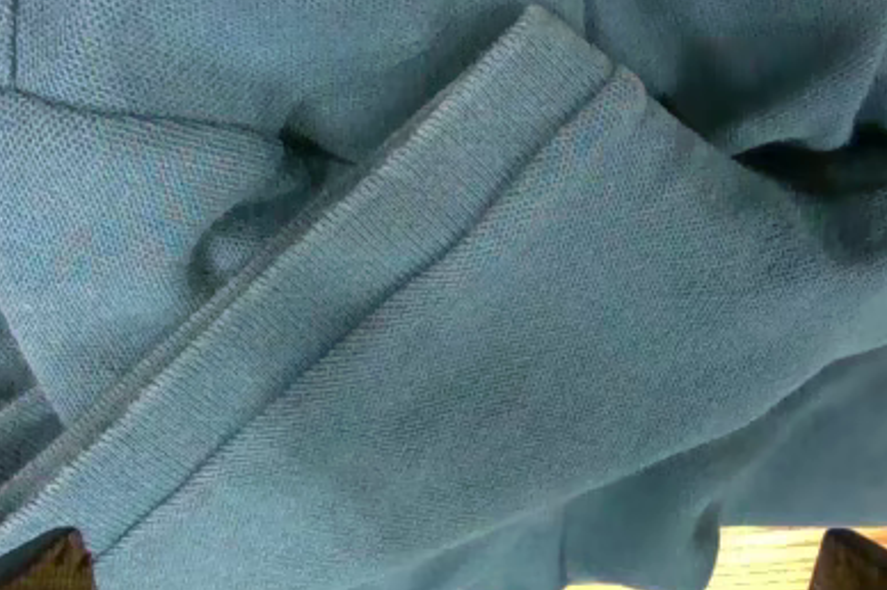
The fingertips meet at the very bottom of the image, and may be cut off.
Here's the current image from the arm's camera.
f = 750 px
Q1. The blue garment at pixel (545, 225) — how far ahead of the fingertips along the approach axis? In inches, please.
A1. 3.2

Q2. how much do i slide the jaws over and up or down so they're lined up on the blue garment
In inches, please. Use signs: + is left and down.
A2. [-0.8, -0.7]

